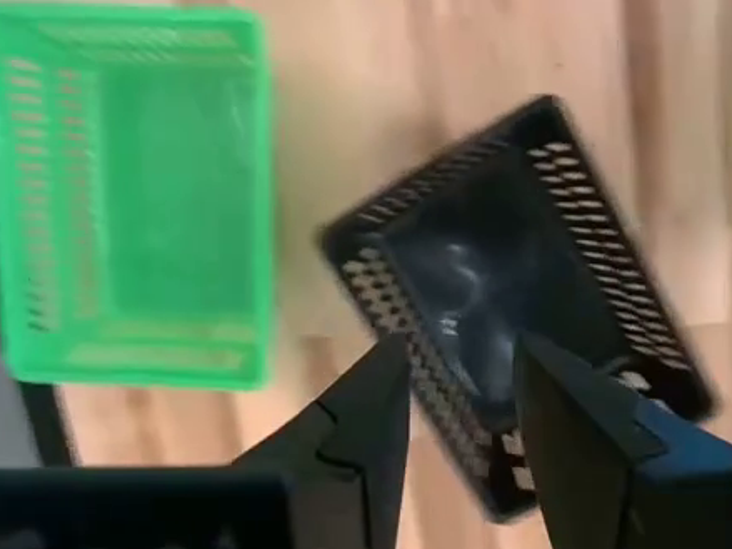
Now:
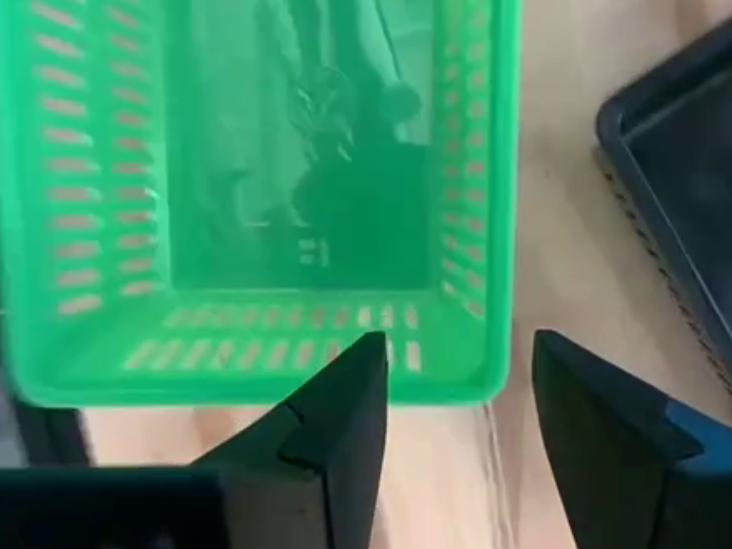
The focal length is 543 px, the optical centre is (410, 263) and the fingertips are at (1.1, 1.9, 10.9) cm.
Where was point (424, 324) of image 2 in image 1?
[247, 340]
